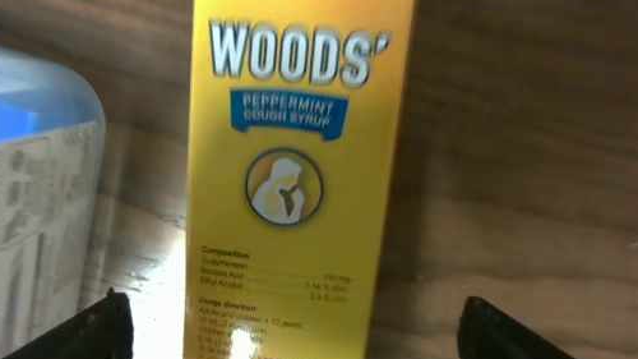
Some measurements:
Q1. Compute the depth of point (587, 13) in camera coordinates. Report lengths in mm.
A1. 128 millimetres

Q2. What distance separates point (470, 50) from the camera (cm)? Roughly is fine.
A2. 13 centimetres

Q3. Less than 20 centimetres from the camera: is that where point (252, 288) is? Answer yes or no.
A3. yes

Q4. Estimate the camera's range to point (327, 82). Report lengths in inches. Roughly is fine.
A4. 3 inches

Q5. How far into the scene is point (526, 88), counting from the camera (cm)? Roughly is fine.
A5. 13 centimetres

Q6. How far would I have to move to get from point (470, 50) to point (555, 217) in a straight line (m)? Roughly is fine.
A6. 0.06 metres

